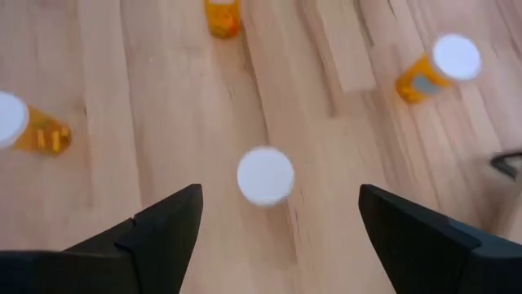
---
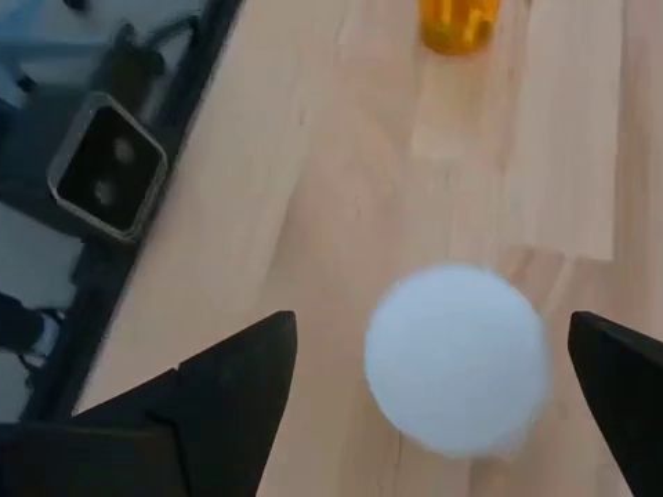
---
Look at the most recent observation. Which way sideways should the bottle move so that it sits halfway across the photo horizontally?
Left
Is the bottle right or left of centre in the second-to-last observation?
Right
